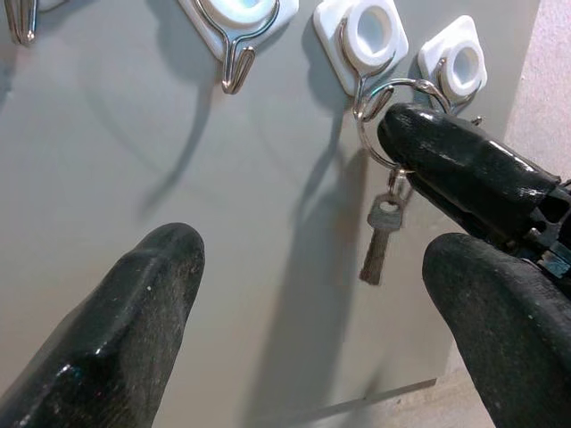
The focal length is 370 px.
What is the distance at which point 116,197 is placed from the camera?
0.405ft

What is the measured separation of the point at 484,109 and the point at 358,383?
0.171 meters

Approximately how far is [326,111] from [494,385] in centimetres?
12.1

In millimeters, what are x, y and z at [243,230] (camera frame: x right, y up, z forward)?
(-18, -7, 151)

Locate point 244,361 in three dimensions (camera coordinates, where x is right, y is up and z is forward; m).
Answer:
(-0.019, -0.065, 0.160)

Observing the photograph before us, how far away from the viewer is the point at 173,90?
127 millimetres

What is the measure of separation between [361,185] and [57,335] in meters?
0.142

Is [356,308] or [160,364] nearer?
[160,364]

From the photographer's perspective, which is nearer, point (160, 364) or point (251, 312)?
point (160, 364)

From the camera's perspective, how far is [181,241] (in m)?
0.086

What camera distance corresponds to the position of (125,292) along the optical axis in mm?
63

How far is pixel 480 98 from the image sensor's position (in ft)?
0.674

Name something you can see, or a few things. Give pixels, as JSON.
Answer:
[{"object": "silver metal key ring", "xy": [364, 136]}]

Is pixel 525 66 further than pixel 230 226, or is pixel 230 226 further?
pixel 525 66

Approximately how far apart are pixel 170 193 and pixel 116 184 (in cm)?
1.8

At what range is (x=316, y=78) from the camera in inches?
6.06

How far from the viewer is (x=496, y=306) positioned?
71 mm

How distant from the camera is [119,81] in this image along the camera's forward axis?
0.387ft
